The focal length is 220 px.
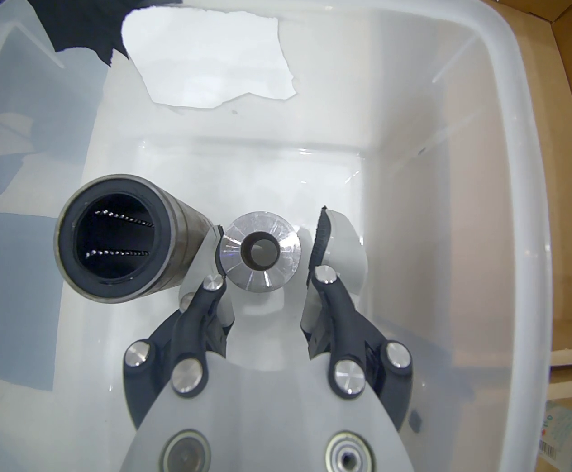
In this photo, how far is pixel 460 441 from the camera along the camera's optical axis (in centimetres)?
7.0

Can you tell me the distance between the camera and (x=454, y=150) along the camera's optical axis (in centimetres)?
8.5

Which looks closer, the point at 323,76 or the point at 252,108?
the point at 323,76

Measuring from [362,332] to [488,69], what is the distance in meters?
0.10

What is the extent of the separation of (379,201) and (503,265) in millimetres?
89

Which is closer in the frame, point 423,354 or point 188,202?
point 423,354

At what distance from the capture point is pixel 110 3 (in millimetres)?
64

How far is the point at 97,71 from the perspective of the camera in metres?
0.09

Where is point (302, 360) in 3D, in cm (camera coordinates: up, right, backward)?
(-8.4, 1.0, -14.8)

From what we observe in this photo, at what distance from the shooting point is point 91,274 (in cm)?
8.0

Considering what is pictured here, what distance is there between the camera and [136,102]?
0.12 meters

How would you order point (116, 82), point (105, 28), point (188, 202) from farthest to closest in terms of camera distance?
point (188, 202) → point (116, 82) → point (105, 28)

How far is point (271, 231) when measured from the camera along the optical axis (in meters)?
0.10

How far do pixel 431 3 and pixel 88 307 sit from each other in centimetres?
24.3

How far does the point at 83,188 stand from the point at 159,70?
66 mm

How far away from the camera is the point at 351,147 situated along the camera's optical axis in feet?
0.51

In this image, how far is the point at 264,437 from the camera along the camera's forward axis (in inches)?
1.90

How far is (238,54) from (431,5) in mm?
75

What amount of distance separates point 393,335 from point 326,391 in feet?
0.27

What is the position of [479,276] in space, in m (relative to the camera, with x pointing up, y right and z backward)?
(-0.014, 0.066, -0.072)

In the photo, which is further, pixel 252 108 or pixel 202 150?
pixel 202 150

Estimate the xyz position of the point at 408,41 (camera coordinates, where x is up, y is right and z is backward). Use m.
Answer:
(0.076, 0.048, -0.077)

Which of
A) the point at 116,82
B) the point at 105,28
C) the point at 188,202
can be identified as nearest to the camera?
the point at 105,28
